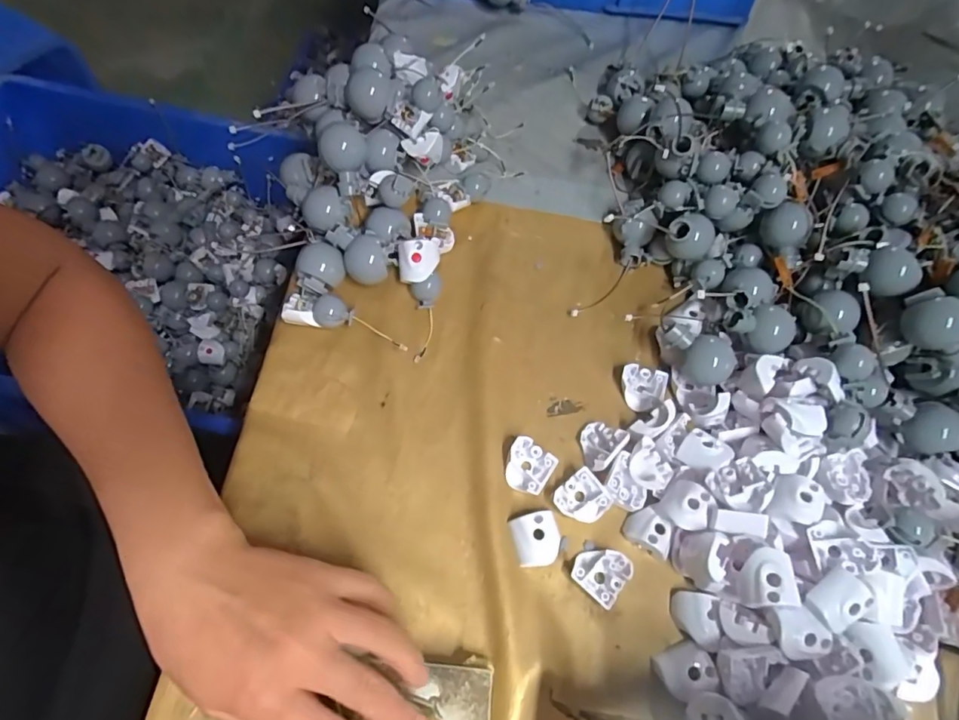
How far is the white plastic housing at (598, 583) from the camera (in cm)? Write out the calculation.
Edge pixels: (576, 555), (624, 587)
Actual span: about 3.6 cm
Apparent span = sqrt((624 - 576)^2 + (587 - 555)^2) = 58 px
Focal length: about 530 px
Distance = focal length * actual span / apparent span = 530 * 3.6 / 58 = 32.9 cm
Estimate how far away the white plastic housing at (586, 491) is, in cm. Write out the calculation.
Edge pixels: (566, 480), (599, 519)
Actual span: about 3.4 cm
Apparent span = sqrt((599 - 566)^2 + (519 - 480)^2) = 51 px
Distance = focal length * actual span / apparent span = 530 * 3.4 / 51 = 35.3 cm
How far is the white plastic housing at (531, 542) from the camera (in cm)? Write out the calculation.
Edge pixels: (528, 513), (545, 566)
Actual span: about 3.6 cm
Apparent span = sqrt((545 - 528)^2 + (566 - 513)^2) = 56 px
Distance = focal length * actual span / apparent span = 530 * 3.6 / 56 = 34.1 cm
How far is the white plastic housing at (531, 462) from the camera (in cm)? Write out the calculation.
Edge pixels: (539, 445), (514, 489)
Actual span: about 3.4 cm
Apparent span = sqrt((539 - 514)^2 + (489 - 445)^2) = 51 px
Distance = focal length * actual span / apparent span = 530 * 3.4 / 51 = 35.3 cm
